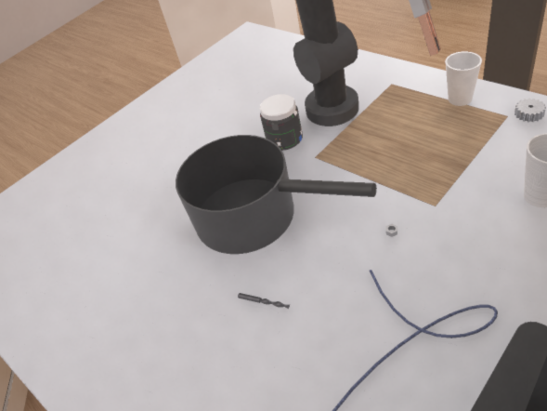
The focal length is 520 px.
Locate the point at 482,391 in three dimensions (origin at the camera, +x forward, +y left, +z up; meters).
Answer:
(0.676, -0.274, -0.244)

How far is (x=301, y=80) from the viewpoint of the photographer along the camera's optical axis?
1289 mm

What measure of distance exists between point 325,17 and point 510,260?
55.6 centimetres

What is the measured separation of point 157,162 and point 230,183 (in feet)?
0.681

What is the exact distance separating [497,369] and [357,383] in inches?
7.41

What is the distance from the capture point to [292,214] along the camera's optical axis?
3.157 feet

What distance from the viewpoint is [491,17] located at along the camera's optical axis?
7.074ft

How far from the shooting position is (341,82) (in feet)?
3.601

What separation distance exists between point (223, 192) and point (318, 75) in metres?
0.304

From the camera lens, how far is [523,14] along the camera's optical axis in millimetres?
2062

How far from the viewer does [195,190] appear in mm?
1003

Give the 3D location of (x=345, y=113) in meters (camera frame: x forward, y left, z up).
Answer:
(1.119, -0.156, 0.197)

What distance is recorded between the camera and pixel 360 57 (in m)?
1.313

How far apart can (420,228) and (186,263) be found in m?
0.420

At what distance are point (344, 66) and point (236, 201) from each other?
35.8cm

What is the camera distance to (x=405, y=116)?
3.655ft

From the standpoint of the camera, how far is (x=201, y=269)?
924 mm

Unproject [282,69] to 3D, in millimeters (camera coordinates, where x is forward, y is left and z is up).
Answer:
(1341, -24, 351)
